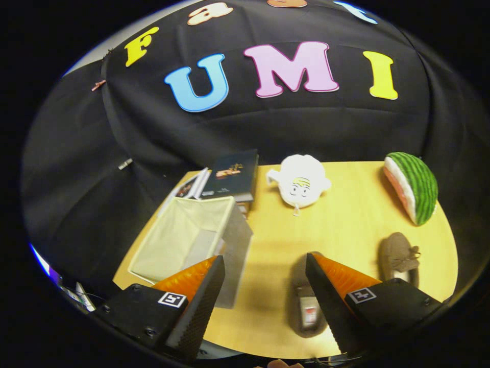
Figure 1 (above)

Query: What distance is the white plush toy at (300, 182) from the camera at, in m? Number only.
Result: 0.443
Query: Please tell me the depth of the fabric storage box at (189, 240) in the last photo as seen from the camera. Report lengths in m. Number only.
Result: 0.474
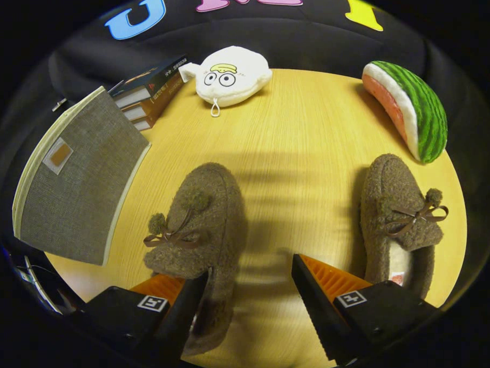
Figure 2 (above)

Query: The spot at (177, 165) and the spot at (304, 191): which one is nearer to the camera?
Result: spot at (304, 191)
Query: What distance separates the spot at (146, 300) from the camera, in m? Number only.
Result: 0.061
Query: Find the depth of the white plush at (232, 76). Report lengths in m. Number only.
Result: 0.261
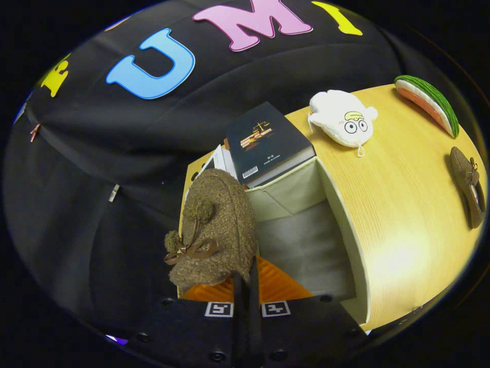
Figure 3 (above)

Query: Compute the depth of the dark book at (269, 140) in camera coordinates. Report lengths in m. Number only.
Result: 0.366
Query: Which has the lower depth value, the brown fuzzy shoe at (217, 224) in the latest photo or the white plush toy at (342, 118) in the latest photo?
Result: brown fuzzy shoe
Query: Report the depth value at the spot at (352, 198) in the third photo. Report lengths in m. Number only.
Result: 0.310
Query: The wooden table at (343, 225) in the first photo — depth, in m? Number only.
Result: 0.377
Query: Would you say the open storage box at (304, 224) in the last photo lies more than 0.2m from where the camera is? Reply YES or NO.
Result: YES
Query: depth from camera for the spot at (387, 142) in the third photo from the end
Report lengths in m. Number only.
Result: 0.595
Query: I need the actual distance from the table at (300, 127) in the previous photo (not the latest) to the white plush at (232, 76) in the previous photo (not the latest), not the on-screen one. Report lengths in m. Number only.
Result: 0.161
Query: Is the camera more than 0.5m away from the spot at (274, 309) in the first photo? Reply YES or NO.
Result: NO
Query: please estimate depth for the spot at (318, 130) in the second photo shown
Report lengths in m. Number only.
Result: 0.261
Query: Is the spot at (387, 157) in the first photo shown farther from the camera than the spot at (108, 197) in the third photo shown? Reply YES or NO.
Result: NO
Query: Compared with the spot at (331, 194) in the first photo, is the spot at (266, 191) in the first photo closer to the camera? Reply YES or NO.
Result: NO
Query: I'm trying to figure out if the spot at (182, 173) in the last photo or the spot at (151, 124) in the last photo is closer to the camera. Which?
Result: spot at (151, 124) in the last photo
